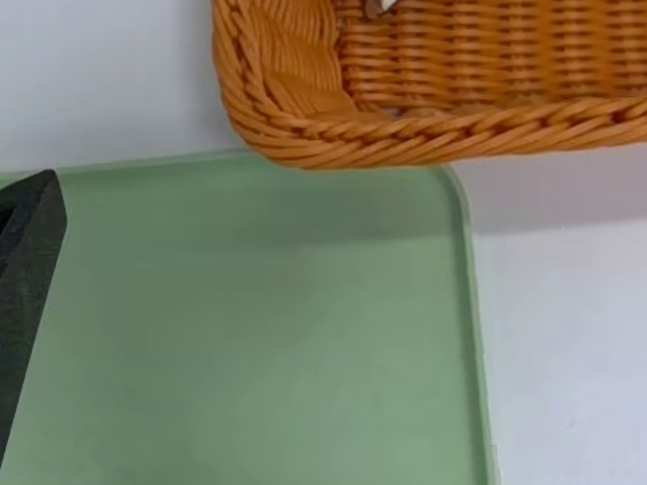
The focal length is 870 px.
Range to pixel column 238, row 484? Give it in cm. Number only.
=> 35.0
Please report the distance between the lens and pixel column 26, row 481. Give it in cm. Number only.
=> 36.0
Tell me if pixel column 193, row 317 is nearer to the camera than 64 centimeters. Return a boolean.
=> True
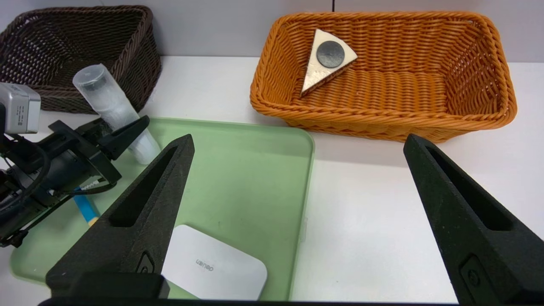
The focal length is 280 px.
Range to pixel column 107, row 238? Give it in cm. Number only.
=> 6.8
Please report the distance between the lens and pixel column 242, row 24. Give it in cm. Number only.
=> 46.8
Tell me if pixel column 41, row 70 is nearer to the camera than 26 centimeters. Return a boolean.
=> False
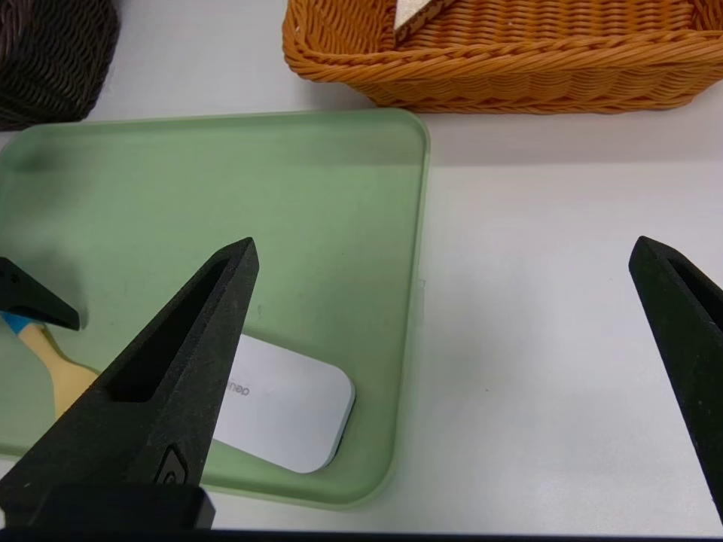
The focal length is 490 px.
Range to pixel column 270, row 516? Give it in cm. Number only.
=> 29.0
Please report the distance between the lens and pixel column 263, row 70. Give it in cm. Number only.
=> 42.7
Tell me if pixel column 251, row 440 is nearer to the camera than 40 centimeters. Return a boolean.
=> True
